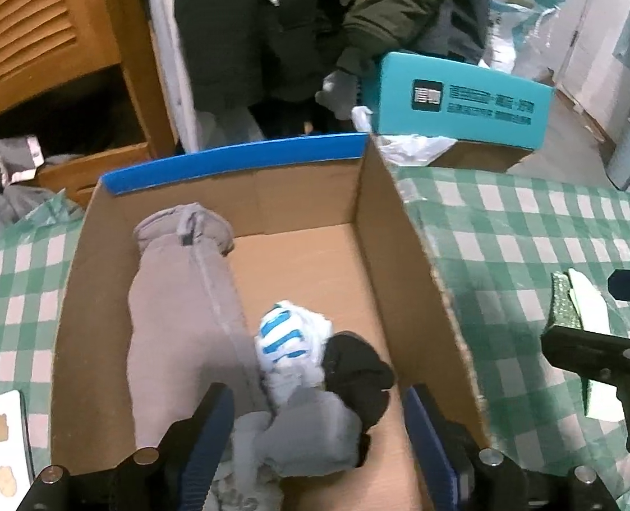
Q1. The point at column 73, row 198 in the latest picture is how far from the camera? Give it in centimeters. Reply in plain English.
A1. Relative to the camera, the point at column 73, row 198 in the latest picture sits at a depth of 72.3cm.

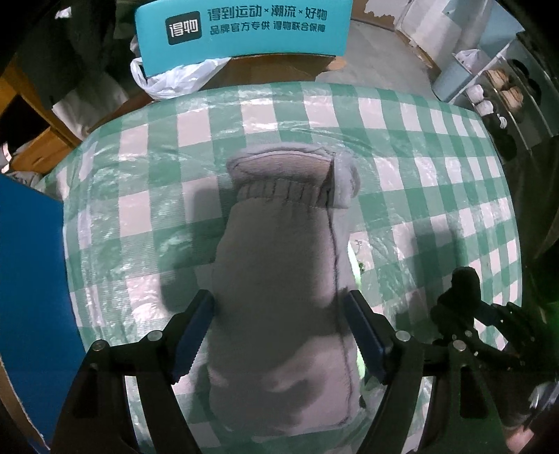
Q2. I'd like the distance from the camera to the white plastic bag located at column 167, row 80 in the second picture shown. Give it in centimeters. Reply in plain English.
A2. The white plastic bag located at column 167, row 80 in the second picture shown lies at roughly 23.5cm from the camera.

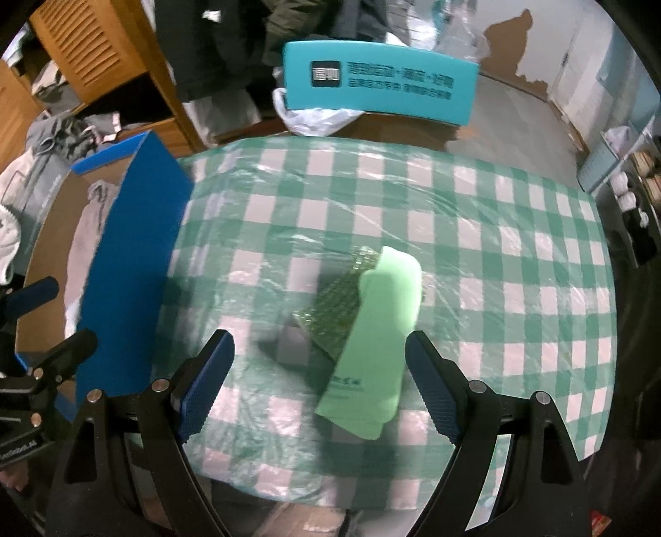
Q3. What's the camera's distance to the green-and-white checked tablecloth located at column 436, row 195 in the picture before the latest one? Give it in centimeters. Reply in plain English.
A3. The green-and-white checked tablecloth located at column 436, row 195 in the picture before the latest one appears at a camera distance of 19.4cm.

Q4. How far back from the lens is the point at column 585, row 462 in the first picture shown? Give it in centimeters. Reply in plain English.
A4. Looking through the camera, the point at column 585, row 462 in the first picture shown is about 19.7cm away.

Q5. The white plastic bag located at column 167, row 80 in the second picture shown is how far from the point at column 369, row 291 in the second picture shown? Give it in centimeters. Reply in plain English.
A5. distance from the point at column 369, row 291 in the second picture shown to the white plastic bag located at column 167, row 80 in the second picture shown is roughly 38.8cm

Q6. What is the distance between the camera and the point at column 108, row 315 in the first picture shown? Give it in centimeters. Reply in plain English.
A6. The image puts the point at column 108, row 315 in the first picture shown at a depth of 22.5cm.

